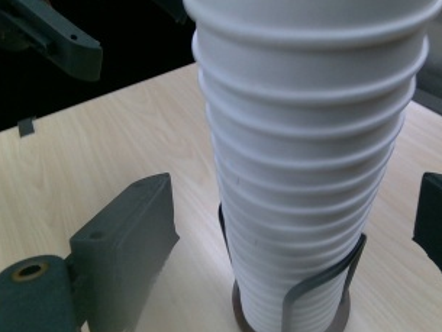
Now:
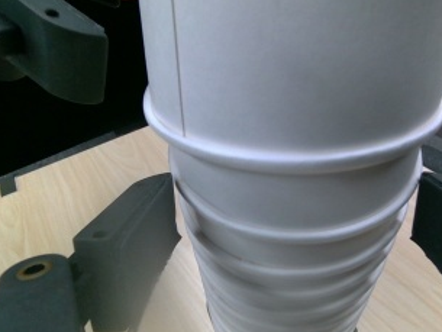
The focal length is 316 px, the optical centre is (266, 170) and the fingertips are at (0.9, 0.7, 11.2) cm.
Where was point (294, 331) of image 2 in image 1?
[310, 177]
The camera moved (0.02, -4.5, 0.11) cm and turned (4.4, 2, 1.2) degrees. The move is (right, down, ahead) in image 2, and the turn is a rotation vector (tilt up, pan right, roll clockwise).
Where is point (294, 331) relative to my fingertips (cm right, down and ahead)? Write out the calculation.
In image 1: (310, 177)
Lens distortion: small
Corrected for the turn = (310, 177) rotated by (-4.4, -2, -1.2) degrees = (299, 200)
Shift in y = 200 − 331 = -131 px
Pixels from centre = 200 − 170 = 30 px
Depth = (focal length × move down − pixels from centre × move ahead) / shift = (316 × (-4.5) − 30 × 0.11) / (-131) = (-1422 − 3.3) / (-131) = -1425.3 / (-131) = 10.9 cm
Right of the camera = (x − centre x) × depth / focal length = (294 − 266) × 10.9 / 316 = 1.0 cm
Down from the camera = (y − centre y) × depth / focal length = (331 − 170) × 10.9 / 316 = 5.6 cm
From the fingertips = (right, down, depth) − fingertips = (1.0, 5.6, 10.9) − (0.9, 0.7, 11.2) = (0.1, 4.9, -0.3) cm
Between the fingers? no
